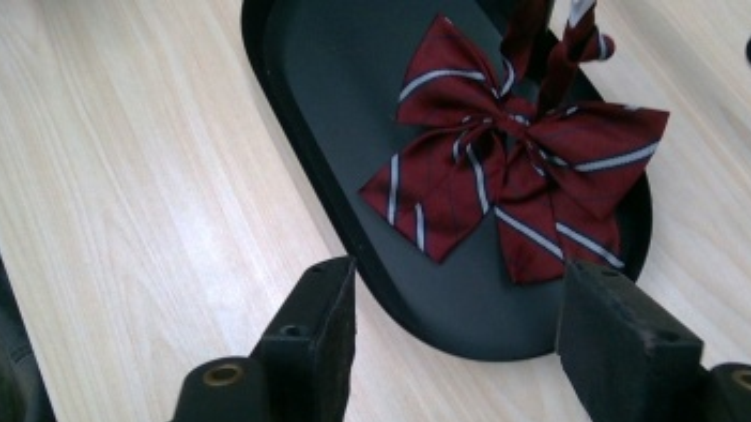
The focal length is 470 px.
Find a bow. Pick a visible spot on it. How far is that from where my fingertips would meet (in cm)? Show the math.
Where the fingertips would meet: pixel (448, 283), depth ≈ 11.2 cm
Bow: pixel (538, 163), depth ≈ 23.6 cm
Forward = object depth − fingertip depth = 23.6 − 11.2 = 12.4 cm
Right of the fingertips ≈ 5.5 cm
Down from the fingertips ≈ -5.4 cm
Total distance = √(forward² + right² + down²) = √(12.4² + 5.5² + (-5.4)²) = 14.6 cm
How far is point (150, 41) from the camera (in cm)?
31.8
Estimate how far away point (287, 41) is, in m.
0.301
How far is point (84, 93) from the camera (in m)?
0.314
